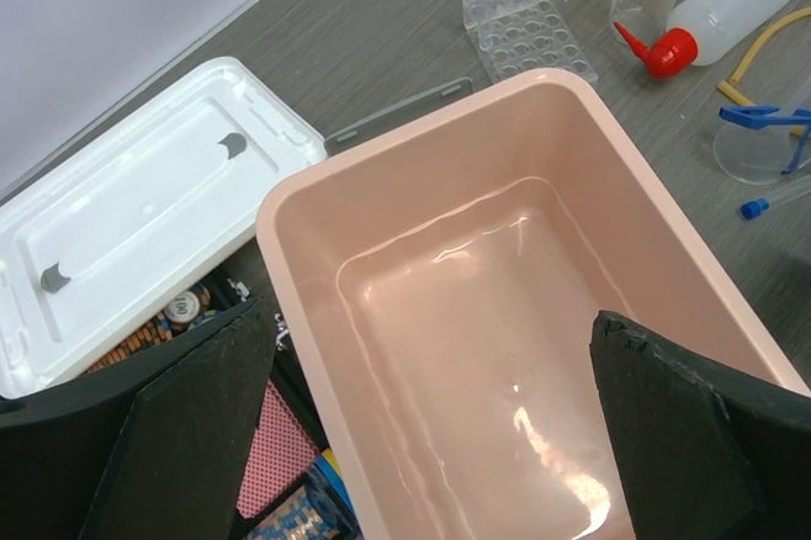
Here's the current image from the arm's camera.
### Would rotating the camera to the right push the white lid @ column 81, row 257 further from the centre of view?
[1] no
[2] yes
2

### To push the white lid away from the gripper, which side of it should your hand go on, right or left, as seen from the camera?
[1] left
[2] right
2

